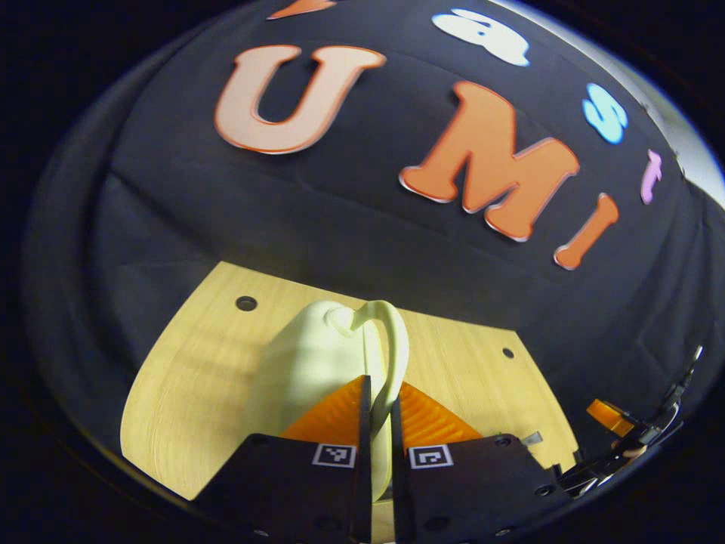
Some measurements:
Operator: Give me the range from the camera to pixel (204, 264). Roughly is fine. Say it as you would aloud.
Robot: Five hundred twenty-six millimetres
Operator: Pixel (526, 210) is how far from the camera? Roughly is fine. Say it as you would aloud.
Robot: Four hundred twenty-one millimetres
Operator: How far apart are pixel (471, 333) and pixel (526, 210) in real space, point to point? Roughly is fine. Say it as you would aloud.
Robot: Four hundred fifty millimetres
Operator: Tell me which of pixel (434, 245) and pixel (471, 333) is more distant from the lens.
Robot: Pixel (471, 333)
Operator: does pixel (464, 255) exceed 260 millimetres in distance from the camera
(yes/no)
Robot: Yes
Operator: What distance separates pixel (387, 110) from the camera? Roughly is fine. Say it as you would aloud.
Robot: Three hundred seventeen millimetres
